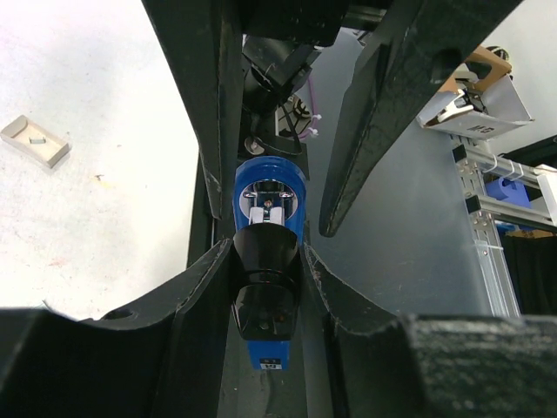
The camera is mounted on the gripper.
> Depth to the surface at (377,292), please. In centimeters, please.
50.1 centimeters
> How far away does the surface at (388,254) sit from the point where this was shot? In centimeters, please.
53.8 centimeters
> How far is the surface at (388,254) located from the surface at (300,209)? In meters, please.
0.413 meters
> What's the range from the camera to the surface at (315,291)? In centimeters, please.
9.5 centimeters
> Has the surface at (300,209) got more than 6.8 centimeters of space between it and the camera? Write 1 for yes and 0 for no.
1
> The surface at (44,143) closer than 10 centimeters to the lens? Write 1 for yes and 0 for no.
0
